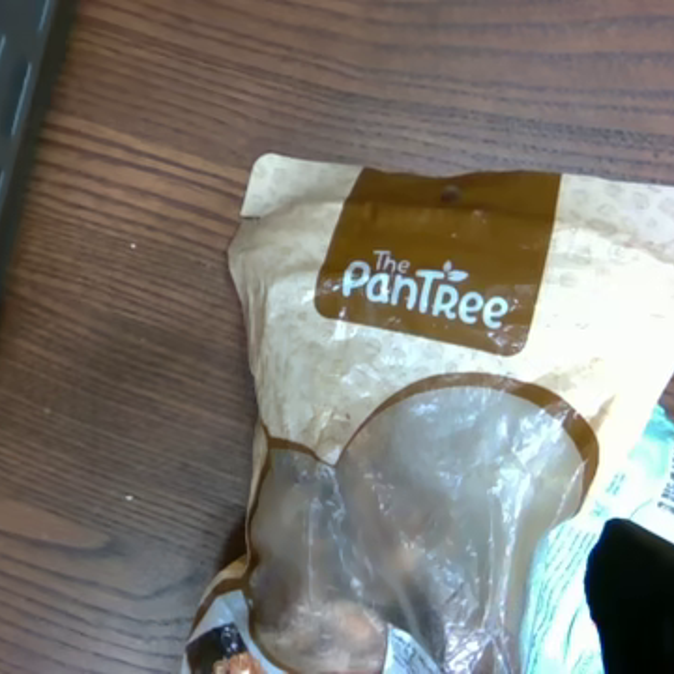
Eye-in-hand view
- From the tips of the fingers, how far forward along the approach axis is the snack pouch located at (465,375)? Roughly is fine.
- Looks like 10 cm.
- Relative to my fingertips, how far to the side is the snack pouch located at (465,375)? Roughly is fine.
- Something like 7 cm to the right.
